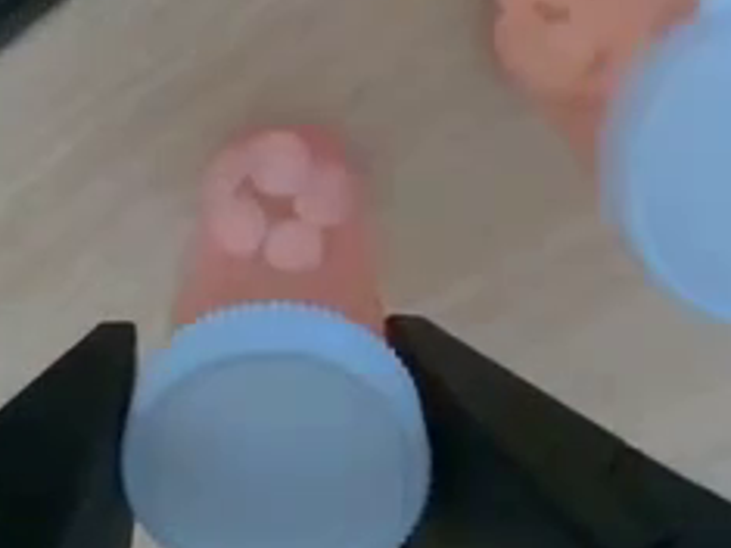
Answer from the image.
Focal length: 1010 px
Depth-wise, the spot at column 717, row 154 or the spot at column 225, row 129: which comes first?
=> The spot at column 717, row 154
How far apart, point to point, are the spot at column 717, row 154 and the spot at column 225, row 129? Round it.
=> About 7cm
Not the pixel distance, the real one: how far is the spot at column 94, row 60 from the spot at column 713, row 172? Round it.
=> About 8cm
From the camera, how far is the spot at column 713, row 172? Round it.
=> About 8cm
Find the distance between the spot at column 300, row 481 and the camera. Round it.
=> About 8cm
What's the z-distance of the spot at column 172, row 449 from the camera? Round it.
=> About 8cm
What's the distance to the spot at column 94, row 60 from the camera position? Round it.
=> About 13cm
